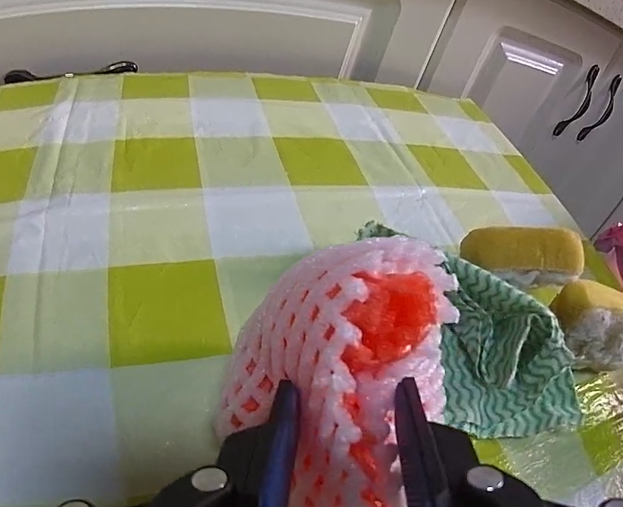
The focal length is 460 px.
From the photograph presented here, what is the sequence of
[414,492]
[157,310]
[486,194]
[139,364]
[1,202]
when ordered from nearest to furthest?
[414,492], [139,364], [157,310], [1,202], [486,194]

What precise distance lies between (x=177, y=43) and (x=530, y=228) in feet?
1.083

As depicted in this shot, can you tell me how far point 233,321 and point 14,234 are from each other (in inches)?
5.34

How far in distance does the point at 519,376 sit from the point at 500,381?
2.2cm

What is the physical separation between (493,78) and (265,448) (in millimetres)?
532

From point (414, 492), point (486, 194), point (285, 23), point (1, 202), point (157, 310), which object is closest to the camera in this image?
point (414, 492)

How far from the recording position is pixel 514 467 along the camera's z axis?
186 millimetres

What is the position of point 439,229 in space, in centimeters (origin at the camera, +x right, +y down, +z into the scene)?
(8.5, -1.7, 29.6)

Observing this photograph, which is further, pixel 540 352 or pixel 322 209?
pixel 322 209

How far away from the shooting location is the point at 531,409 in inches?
7.99

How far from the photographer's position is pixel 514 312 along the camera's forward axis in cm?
20.5

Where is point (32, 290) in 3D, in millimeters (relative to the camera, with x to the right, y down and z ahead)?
(-139, 16, 195)

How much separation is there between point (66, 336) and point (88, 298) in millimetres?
23

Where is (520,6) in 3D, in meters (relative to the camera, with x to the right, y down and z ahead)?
(0.226, -0.282, 0.418)

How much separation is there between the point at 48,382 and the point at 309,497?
12.5 cm

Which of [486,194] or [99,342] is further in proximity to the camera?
[486,194]

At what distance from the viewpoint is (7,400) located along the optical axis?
0.513ft

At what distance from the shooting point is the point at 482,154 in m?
0.390

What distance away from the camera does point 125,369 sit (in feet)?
0.598

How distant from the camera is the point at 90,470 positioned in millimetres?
149

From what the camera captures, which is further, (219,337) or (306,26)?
(306,26)

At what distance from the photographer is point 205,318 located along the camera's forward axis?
210 mm

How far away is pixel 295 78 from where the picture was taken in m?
0.402
